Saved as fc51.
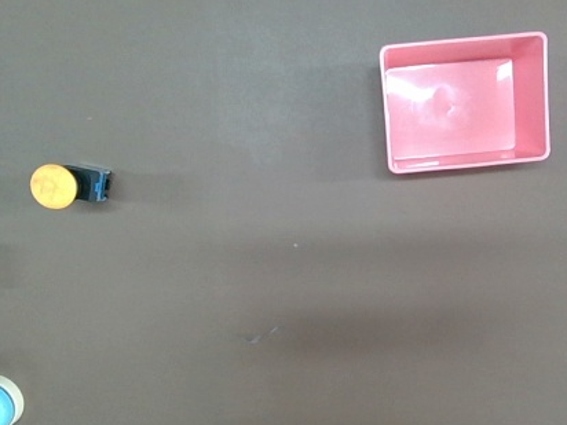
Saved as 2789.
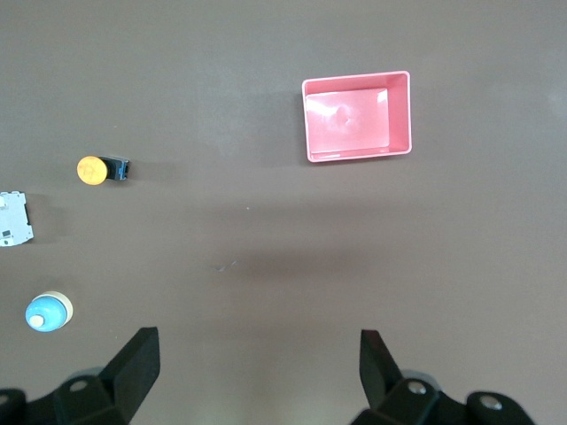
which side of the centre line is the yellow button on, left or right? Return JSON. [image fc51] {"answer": "left"}
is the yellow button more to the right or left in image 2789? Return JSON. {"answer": "left"}
